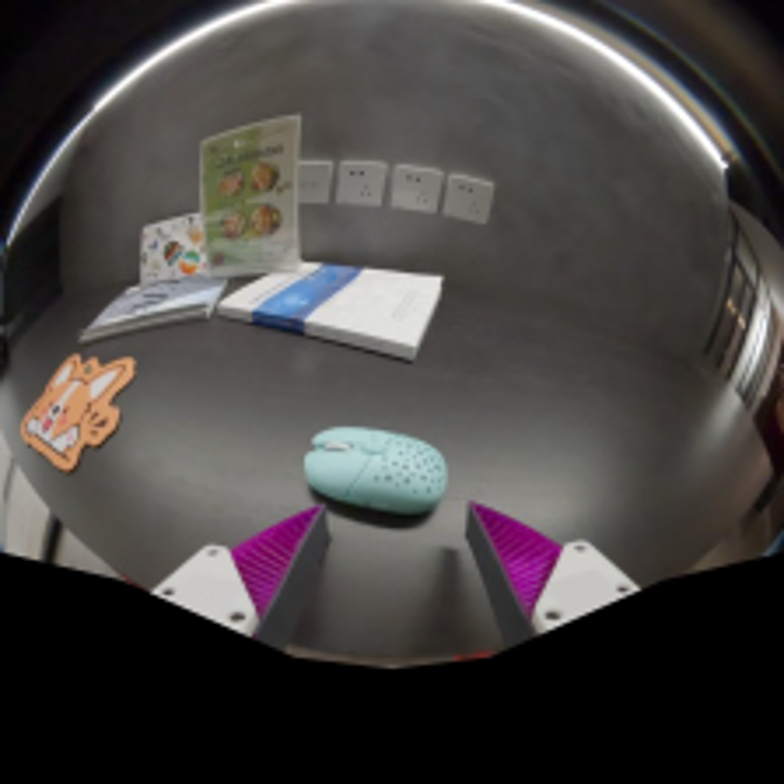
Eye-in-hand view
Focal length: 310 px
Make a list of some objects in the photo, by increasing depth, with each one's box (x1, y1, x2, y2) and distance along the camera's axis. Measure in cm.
- mint green computer mouse: [304, 427, 448, 514], 19.8 cm
- white and blue book: [217, 262, 441, 360], 40.2 cm
- grey booklet: [80, 280, 228, 343], 40.7 cm
- white wall socket: [298, 161, 332, 203], 46.1 cm
- white wall socket: [336, 161, 388, 206], 47.2 cm
- white wall socket: [392, 164, 444, 214], 47.9 cm
- white wall socket: [444, 175, 494, 224], 48.0 cm
- white patterned card: [140, 214, 206, 284], 49.2 cm

